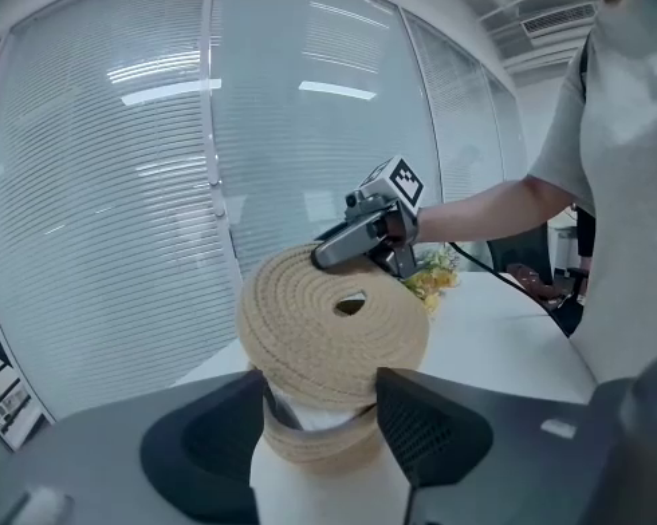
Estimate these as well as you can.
Distance of the spot at pixel (475, 371) from the lens? Measure in mm. Leave out the unit.
220

Could you estimate how far the spot at pixel (327, 125) is from the camera? Measure in mm. Leave out the unit.
689

For the log: distance between the spot at pixel (406, 178) and the spot at pixel (327, 125)? Measure in mm. Leave out the unit.
613

What's the z-distance of the spot at pixel (406, 178) from the camera? Measure in mm. Leave out the unit.
249

Now find how far the spot at pixel (475, 371) is from the spot at pixel (150, 229). Measure in mm. Leave out the unit.
829

ok so the spot at pixel (436, 360) and the spot at pixel (154, 236), which one is further away from the camera in this shot
spot at pixel (154, 236)

At what distance from the camera does the spot at pixel (181, 176) appear? Measure in mm. Leave out the unit.
511

